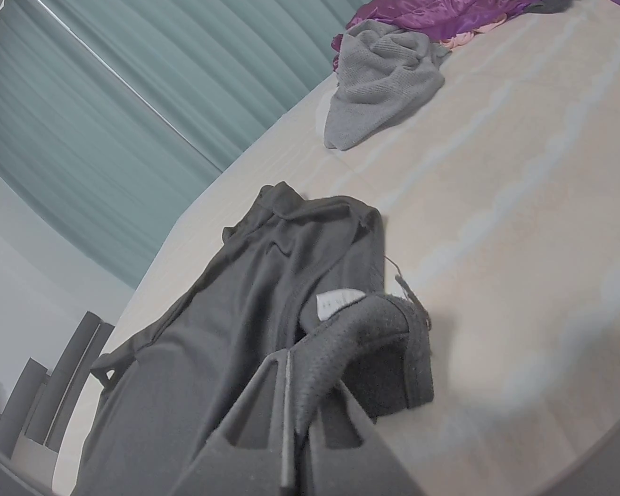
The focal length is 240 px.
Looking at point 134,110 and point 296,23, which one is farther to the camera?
point 134,110

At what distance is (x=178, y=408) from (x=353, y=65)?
1.415 ft

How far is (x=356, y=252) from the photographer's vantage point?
0.177 meters

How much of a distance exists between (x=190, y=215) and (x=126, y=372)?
815 mm

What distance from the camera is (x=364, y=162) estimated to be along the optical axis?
0.251 m

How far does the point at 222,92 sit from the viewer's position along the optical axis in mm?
1239

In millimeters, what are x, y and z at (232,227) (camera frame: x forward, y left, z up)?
(377, 124, 31)

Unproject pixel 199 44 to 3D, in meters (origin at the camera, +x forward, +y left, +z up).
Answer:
(1.036, 0.622, 1.168)

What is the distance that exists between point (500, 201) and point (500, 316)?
0.069 meters

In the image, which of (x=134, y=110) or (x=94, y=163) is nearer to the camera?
(x=134, y=110)

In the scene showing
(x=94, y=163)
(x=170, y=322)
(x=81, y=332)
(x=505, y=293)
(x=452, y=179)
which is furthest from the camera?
(x=81, y=332)

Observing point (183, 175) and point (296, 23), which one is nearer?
point (296, 23)

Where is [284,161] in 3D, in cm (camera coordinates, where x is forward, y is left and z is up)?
(48.0, 5.2, 17.8)

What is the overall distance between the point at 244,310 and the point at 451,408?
0.541 ft

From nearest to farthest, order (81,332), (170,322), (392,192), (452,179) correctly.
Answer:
1. (452,179)
2. (392,192)
3. (170,322)
4. (81,332)

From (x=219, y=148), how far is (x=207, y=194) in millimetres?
551

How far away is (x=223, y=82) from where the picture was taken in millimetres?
1201

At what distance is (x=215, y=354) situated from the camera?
0.212 m

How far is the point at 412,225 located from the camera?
0.524 ft

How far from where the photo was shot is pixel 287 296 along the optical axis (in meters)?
0.180

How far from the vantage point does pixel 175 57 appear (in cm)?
105.6

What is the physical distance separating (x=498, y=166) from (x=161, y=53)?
1.723 metres

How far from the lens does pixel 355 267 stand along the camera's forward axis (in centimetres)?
16.8
